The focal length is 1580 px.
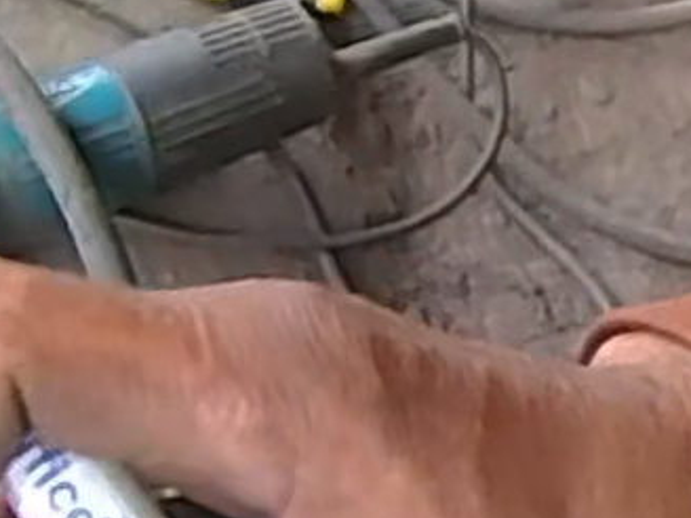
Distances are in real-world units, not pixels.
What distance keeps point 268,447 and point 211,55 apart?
19.00 inches

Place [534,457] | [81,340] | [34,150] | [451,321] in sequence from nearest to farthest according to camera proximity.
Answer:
[81,340]
[534,457]
[34,150]
[451,321]

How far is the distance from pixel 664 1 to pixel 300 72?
25.9 cm

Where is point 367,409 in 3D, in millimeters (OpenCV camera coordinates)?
(3, 19, 202)

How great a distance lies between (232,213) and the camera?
2.313 feet

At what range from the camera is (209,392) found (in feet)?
0.643

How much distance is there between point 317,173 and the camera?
742 millimetres

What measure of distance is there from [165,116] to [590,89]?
0.860 ft

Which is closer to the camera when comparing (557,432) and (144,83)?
(557,432)

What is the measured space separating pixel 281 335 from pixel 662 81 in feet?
2.167

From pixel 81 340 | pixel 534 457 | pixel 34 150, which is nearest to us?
pixel 81 340

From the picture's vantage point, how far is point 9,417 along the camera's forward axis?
0.629 feet

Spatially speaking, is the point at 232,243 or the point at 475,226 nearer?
the point at 232,243

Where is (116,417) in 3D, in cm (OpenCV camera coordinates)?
(-2.8, 1.9, 19.4)

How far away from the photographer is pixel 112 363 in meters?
0.193

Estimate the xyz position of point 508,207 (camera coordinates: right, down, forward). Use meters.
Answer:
(0.080, -0.025, 0.772)

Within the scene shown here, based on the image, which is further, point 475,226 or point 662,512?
point 475,226

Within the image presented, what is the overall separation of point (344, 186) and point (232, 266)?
76mm

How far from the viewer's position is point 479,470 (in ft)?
0.688

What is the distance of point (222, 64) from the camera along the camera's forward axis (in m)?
0.670

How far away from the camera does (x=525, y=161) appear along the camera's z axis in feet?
2.578

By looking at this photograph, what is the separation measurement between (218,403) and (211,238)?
0.497 m

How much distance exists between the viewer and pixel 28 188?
0.631 m
